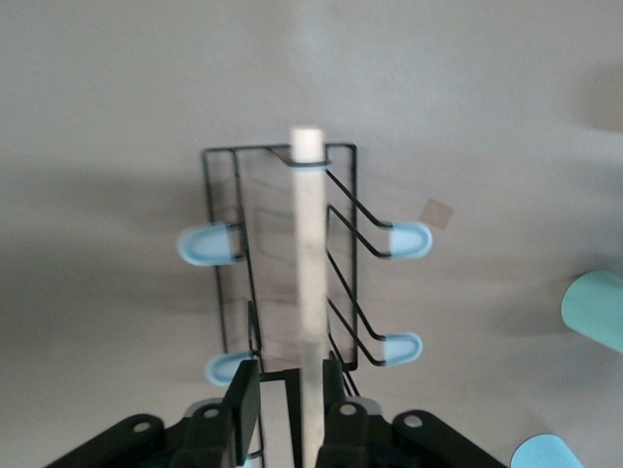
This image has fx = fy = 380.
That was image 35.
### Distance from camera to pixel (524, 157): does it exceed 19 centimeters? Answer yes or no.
yes

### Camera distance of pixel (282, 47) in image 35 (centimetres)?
31.1

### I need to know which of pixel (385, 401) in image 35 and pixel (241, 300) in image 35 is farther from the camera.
pixel (385, 401) in image 35

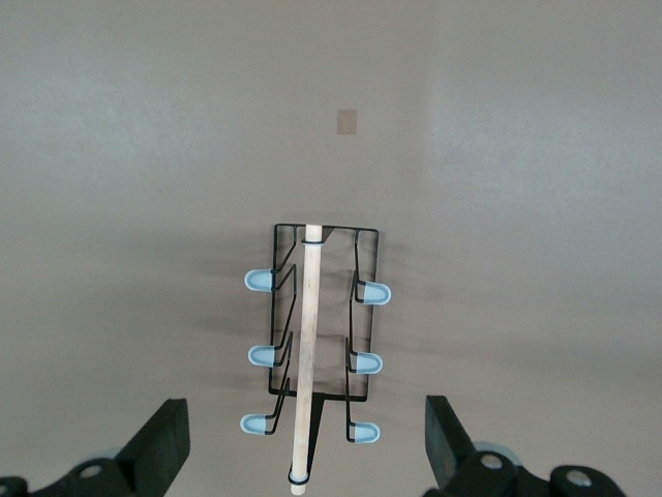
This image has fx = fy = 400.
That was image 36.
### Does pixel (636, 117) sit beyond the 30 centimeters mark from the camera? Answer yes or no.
yes

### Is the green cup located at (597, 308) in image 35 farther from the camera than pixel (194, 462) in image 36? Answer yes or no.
no

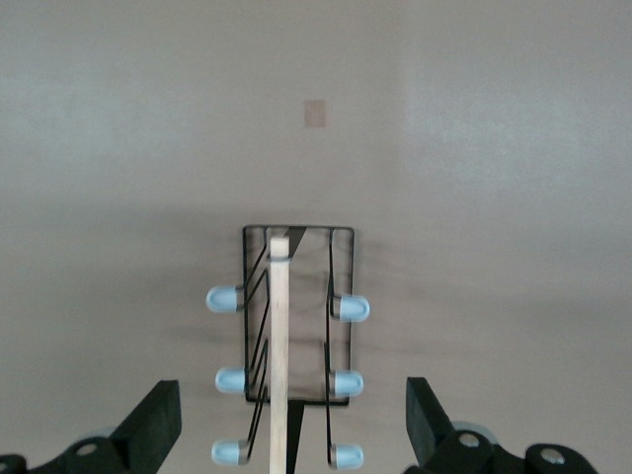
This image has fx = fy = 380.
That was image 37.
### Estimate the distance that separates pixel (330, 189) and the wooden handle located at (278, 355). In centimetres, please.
21.7

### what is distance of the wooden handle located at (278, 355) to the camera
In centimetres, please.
29.1

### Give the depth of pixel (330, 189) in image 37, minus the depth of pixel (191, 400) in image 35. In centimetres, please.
5.8

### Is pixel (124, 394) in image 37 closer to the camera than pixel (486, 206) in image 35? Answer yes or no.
no

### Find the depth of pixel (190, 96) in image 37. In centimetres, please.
43.2

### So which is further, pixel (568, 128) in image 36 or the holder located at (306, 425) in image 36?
pixel (568, 128) in image 36

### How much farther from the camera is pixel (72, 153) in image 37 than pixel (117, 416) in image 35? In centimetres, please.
7.0

